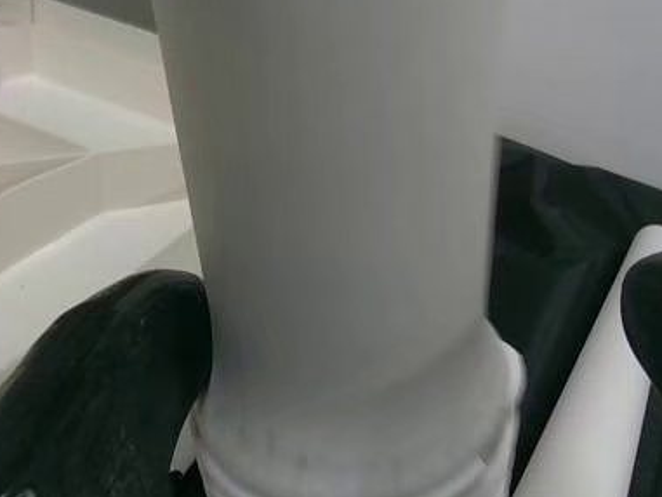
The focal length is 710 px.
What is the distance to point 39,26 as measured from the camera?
0.413 metres

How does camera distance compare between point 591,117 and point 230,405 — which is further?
point 591,117

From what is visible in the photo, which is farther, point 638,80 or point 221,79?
point 638,80

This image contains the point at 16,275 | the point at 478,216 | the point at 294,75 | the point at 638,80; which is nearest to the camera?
the point at 294,75

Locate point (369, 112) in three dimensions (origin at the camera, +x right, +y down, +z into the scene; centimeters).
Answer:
(0.4, -1.4, 6.9)

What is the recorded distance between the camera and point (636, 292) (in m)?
0.093

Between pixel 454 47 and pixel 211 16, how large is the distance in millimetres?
24

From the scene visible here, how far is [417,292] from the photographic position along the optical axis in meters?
0.086

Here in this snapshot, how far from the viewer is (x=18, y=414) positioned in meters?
0.064

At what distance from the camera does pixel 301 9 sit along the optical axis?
6.4cm

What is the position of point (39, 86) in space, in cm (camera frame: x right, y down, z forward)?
(-17.3, -9.7, 42.1)

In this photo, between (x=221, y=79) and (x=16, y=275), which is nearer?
(x=221, y=79)

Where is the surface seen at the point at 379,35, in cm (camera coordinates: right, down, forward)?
(0.5, -2.0, 6.6)

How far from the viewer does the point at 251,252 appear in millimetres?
80

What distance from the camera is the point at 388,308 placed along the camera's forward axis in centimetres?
8.4

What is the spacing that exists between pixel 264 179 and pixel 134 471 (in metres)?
0.031

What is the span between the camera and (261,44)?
67 millimetres

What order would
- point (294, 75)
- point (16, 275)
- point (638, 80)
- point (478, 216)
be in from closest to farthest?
1. point (294, 75)
2. point (478, 216)
3. point (16, 275)
4. point (638, 80)

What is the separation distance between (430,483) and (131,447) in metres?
0.040

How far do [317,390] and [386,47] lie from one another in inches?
1.65

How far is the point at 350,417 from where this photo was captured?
8.7cm

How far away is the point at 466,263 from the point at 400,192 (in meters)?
0.023

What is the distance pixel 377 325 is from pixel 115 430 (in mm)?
32
